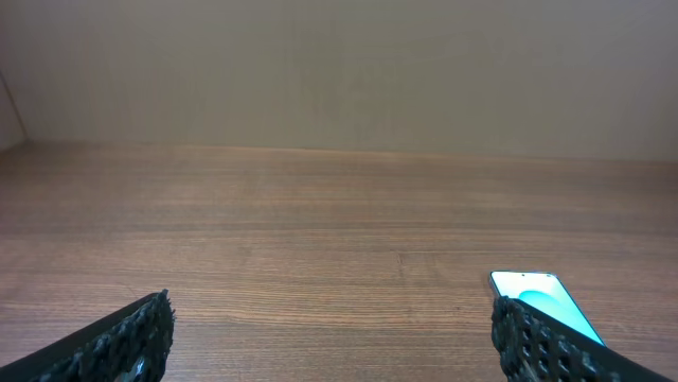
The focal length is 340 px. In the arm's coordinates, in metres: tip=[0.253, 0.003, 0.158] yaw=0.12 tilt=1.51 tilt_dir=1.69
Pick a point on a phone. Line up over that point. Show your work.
Phone: pixel (533, 287)
Spot straight below the gripper: below the image
Offset right in the image ≈ 0.198 m
Offset up in the image ≈ 0.183 m
Image right, in the arm's axes = (cos(yaw), sin(yaw)) = (cos(0.12), sin(0.12)) = (0.993, 0.120)
Image up, in the arm's axes = (-sin(yaw), cos(yaw)) = (-0.120, 0.993)
Move = offset right × image right + offset up × image up = 0.198 × (0.993, 0.120) + 0.183 × (-0.120, 0.993) = (0.175, 0.205) m
Target = tip + move = (0.253, 0.003) + (0.175, 0.205) = (0.428, 0.208) m
Distance to move = √(0.175² + 0.205²) = 0.270 m
Lined up already (within 0.02 m)? 0.270 ≥ 0.02, so no
